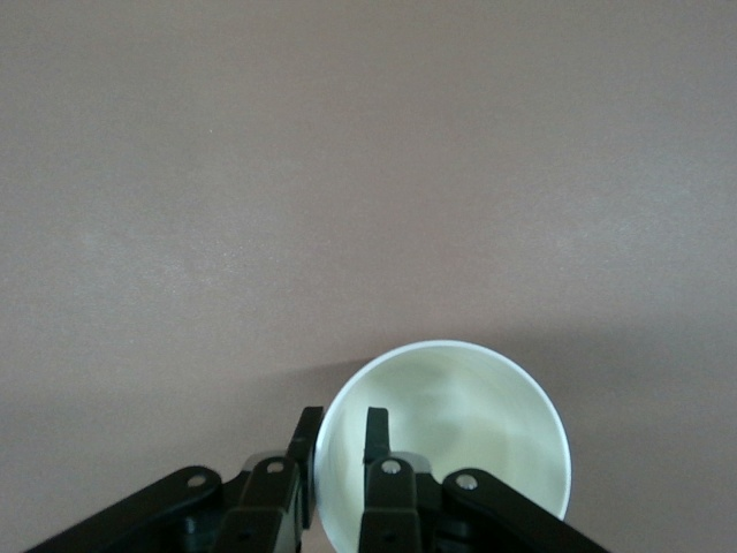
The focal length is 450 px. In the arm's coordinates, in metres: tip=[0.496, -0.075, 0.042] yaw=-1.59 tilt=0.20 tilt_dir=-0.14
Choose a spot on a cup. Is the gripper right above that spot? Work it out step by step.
Cup: pixel (466, 409)
Spot straight below the gripper: (344, 448)
Gap right in the image ~ 0.051 m
Gap up in the image ~ 0.009 m
Image right, in the arm's axes = (cos(yaw), sin(yaw)) = (cos(-1.59), sin(-1.59)) = (-0.019, -1.000)
Image up, in the arm's axes = (-sin(yaw), cos(yaw)) = (1.000, -0.019)
Move = gap right * image right + gap up * image up = 0.051 * (-0.019, -1.000) + 0.009 * (1.000, -0.019) = (0.008, -0.051) m
Goal = tip + move = (0.496, -0.075) + (0.008, -0.051) = (0.504, -0.126) m
Length of the move = sqrt(0.008**2 + (-0.051)**2) = 0.052 m
Lined up (within 0.02 m)? 0.052 >= 0.02, so no
